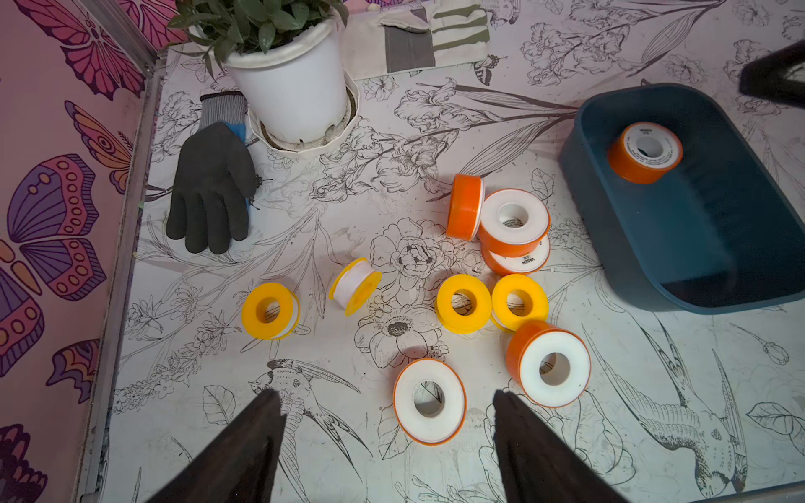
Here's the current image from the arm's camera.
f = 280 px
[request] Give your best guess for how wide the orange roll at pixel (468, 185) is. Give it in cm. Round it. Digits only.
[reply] 3
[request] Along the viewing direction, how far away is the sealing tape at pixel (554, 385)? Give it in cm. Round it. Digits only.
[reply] 27
